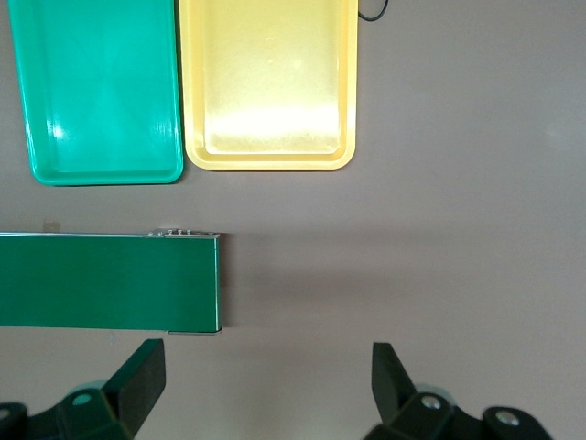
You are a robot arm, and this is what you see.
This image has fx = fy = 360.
### How far does the camera sit from the spot at x=468, y=93, in cm? Number only.
55.2

### How far does the camera sit from the spot at x=267, y=37, in cm? Number only.
55.0

### How far does the camera sit from the spot at x=229, y=169, in cm? Number only.
55.8

### How far does the camera sit from the spot at x=326, y=208, in cm? Number only.
58.7

### How far does the camera sit from the spot at x=510, y=283, in cm? Number only.
59.5

